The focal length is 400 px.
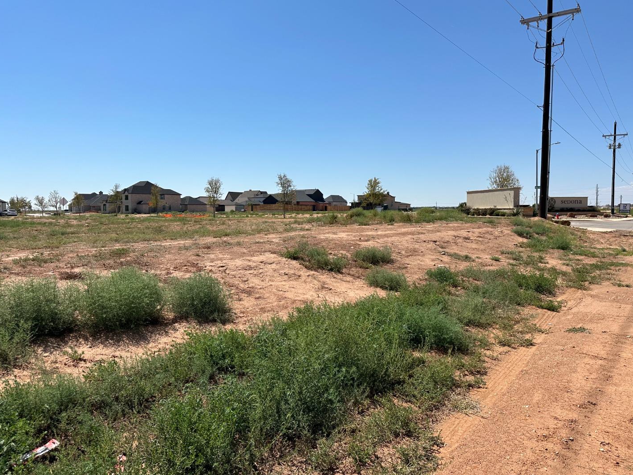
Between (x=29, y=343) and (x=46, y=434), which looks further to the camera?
(x=29, y=343)

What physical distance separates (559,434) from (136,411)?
14.7 ft

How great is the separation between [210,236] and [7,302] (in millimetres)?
14926

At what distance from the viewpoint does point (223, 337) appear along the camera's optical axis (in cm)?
602

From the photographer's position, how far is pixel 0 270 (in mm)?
9954

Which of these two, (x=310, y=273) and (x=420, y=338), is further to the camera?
(x=310, y=273)

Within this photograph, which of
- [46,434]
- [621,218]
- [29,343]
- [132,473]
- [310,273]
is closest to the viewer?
[132,473]

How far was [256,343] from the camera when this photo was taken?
5716 millimetres

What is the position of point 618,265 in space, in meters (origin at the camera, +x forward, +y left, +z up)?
(16.23, -12.50, -1.15)

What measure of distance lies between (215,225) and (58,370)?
96.5 ft

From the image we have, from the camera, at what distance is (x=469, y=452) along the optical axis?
153 inches

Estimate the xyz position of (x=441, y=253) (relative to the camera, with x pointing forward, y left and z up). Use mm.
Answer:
(16955, -5357, -674)

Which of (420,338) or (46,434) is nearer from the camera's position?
(46,434)

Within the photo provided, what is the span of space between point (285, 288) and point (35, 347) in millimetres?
5573

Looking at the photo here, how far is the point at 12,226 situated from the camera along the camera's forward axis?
30.6m

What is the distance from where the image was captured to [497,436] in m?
4.18

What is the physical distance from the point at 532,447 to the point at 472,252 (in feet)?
50.0

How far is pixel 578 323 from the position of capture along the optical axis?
8440 millimetres

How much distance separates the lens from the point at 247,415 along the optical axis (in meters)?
4.00

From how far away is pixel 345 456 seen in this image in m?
3.82

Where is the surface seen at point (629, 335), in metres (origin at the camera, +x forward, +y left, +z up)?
(7.39, -5.89, -1.85)

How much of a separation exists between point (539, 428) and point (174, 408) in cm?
379

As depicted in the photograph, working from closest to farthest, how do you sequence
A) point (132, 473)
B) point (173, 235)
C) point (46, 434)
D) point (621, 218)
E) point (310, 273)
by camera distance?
point (132, 473) → point (46, 434) → point (310, 273) → point (173, 235) → point (621, 218)
